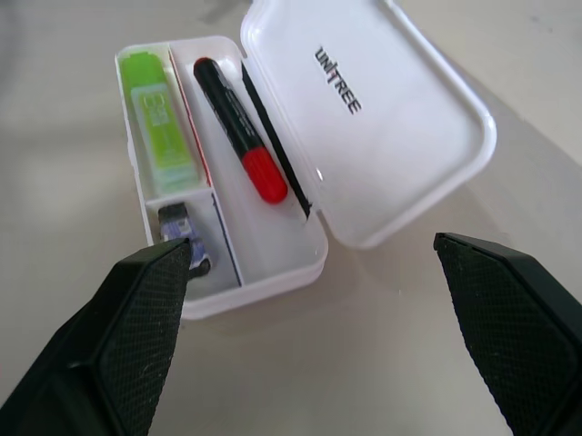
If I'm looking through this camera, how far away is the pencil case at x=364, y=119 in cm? 17.6
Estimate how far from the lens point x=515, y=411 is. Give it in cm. 6.8
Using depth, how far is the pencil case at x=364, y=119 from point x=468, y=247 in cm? 10.7
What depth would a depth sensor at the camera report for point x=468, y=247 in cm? 8.5
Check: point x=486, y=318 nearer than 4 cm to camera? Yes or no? no
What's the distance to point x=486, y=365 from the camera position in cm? 7.7
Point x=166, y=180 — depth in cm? 21.1
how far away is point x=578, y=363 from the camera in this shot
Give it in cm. 5.5
